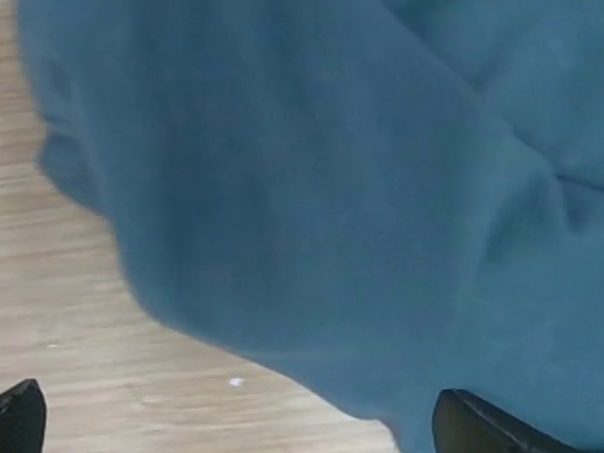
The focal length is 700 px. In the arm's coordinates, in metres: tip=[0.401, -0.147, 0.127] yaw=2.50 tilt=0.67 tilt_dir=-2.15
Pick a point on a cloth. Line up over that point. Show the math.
Cloth: at (410, 140)
Where the gripper would land: (258, 321)
Error right in the image ≈ 0.044 m
Error up in the image ≈ 0.055 m
Image right, in the arm's axes = (cos(yaw), sin(yaw)) = (cos(2.50), sin(2.50)) = (-0.801, 0.598)
Image up, in the arm's axes = (-sin(yaw), cos(yaw)) = (-0.598, -0.801)
Move = error right * image right + error up * image up = 0.044 * (-0.801, 0.598) + 0.055 * (-0.598, -0.801) = (-0.068, -0.018) m
New position = tip + move = (0.401, -0.147) + (-0.068, -0.018) = (0.333, -0.165) m
Distance to move = sqrt((-0.068)^2 + (-0.018)^2) = 0.070 m
Lined up before moving (within 0.02 m)? 0.070 >= 0.02, so no
